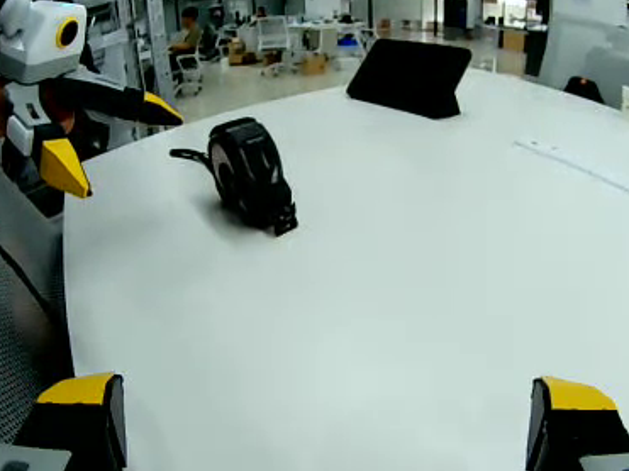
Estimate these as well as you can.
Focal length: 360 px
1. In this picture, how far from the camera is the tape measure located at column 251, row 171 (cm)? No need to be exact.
29 cm
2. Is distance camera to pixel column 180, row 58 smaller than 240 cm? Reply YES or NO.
NO
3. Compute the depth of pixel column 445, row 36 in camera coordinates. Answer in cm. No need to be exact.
453 cm
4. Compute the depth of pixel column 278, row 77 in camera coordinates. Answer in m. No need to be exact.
3.91 m
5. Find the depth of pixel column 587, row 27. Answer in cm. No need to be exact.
77 cm
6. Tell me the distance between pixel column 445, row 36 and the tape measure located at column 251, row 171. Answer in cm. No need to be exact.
552 cm
